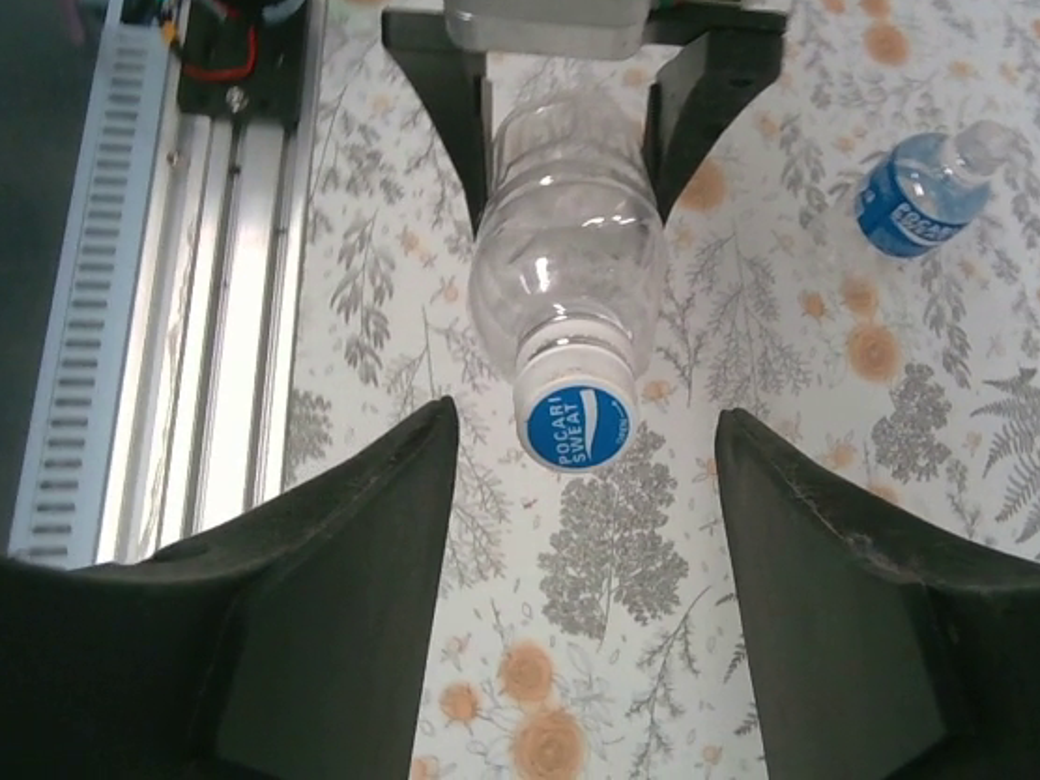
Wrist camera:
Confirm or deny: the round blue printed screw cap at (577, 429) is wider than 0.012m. yes
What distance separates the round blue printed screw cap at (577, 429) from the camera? The camera is separated from the round blue printed screw cap at (577, 429) by 17.6cm.
